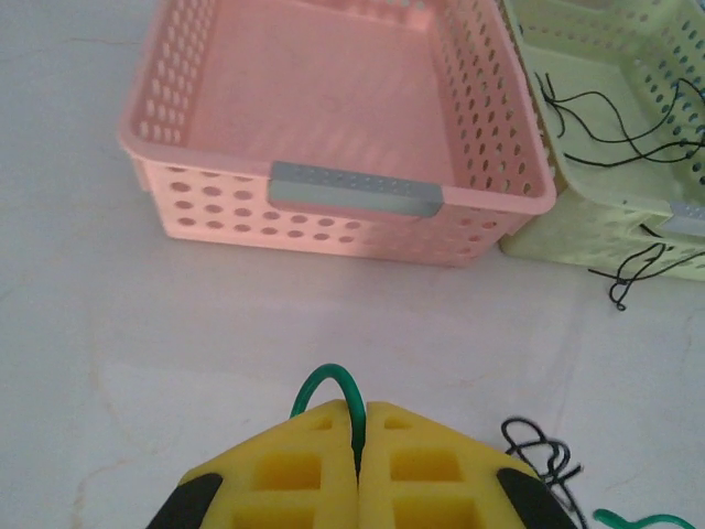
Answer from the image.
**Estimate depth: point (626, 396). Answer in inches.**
Approx. 10.5 inches.

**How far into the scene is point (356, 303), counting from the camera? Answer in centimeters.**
Approx. 25.7 centimeters.

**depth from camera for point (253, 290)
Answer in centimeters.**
Approx. 24.7 centimeters.

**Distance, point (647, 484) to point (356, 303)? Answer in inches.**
Approx. 7.6 inches.

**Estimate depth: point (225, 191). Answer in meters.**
Approx. 0.205 meters.

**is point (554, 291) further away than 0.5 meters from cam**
No.

